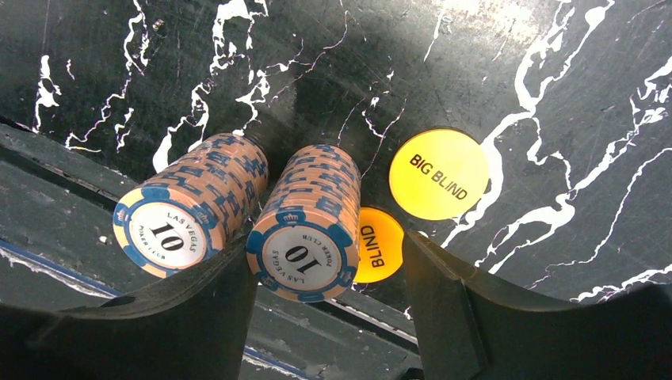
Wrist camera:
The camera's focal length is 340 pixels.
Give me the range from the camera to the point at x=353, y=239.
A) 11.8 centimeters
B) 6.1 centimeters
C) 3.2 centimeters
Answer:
A) 11.8 centimeters
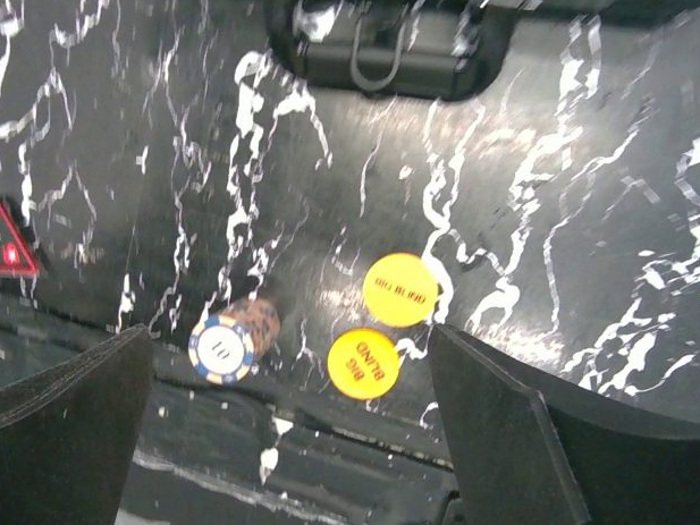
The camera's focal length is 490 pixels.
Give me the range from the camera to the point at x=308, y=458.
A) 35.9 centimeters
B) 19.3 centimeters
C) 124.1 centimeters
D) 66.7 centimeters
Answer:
A) 35.9 centimeters
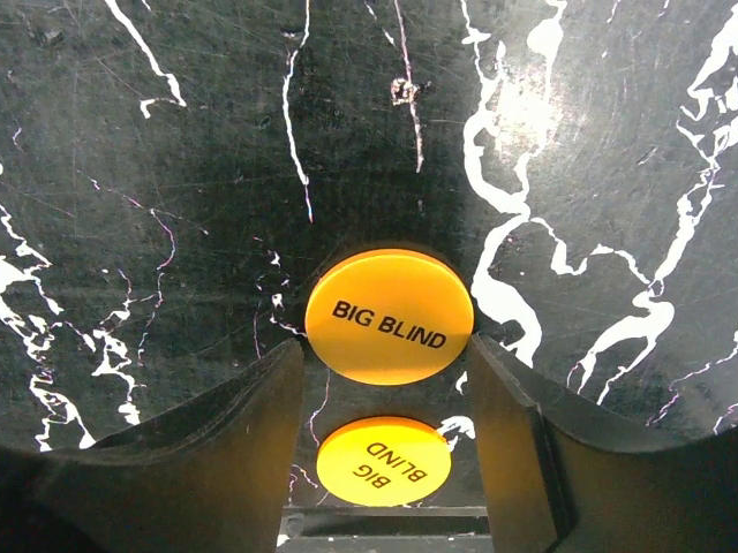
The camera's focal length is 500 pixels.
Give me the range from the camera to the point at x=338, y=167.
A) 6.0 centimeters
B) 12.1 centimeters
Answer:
B) 12.1 centimeters
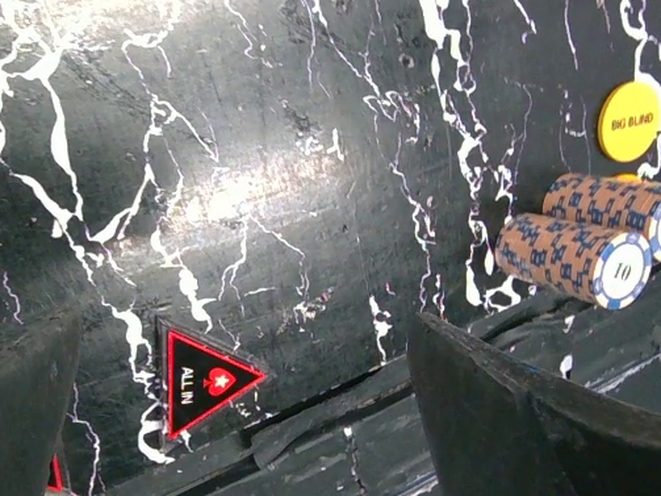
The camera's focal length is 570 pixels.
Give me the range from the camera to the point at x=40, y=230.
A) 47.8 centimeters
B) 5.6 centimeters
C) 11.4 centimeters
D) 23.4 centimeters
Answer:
D) 23.4 centimeters
